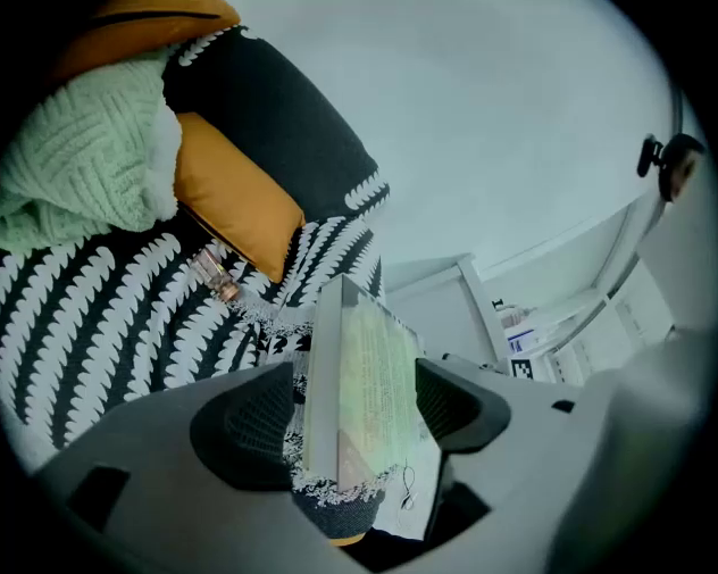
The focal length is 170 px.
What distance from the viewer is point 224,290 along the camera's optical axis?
0.222 meters

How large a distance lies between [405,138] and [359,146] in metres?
0.119

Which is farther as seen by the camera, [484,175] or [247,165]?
[484,175]

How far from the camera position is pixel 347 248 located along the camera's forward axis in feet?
1.036

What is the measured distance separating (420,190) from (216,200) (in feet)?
1.570

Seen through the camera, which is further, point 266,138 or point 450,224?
point 450,224

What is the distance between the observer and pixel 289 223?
313 millimetres

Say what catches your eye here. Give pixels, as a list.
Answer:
- book [360, 384]

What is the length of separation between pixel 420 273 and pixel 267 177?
0.622 meters

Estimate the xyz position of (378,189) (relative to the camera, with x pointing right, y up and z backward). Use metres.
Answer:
(0.048, 0.234, -0.376)

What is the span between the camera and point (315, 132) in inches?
10.58

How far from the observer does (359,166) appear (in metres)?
0.335

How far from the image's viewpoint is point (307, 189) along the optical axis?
1.083 feet

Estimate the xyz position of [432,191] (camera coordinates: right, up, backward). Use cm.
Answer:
(21.0, 27.3, -43.2)

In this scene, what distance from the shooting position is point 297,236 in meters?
0.404

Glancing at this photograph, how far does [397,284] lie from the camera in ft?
2.477

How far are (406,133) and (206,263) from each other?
0.492m

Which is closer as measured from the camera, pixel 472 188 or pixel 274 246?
pixel 274 246
